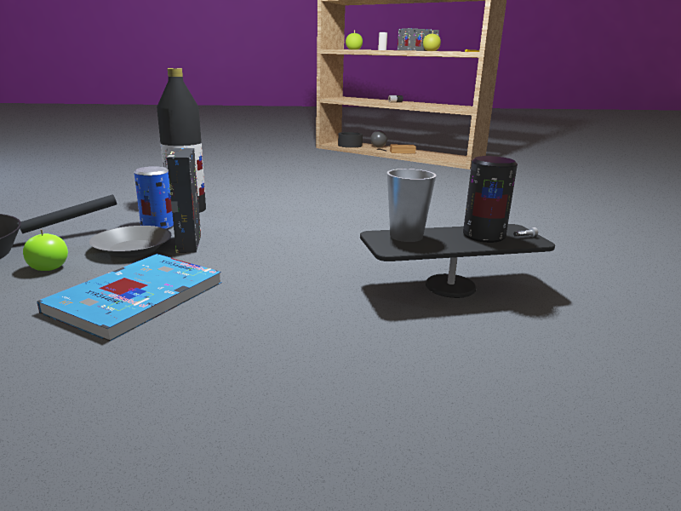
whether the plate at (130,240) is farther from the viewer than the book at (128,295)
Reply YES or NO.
YES
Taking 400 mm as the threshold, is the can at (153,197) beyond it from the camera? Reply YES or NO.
YES
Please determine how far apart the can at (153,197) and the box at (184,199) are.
Close to 150 mm.
